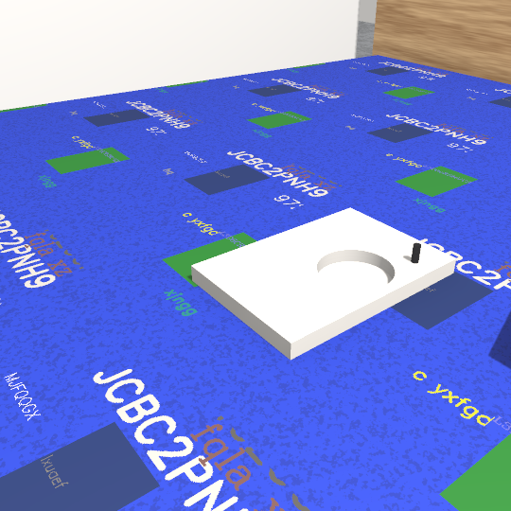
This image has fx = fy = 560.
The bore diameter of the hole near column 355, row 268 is 1.7 inches.
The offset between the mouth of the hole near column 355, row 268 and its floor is 0.3 inches.
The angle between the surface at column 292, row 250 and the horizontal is 0°.
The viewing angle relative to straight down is 60°.
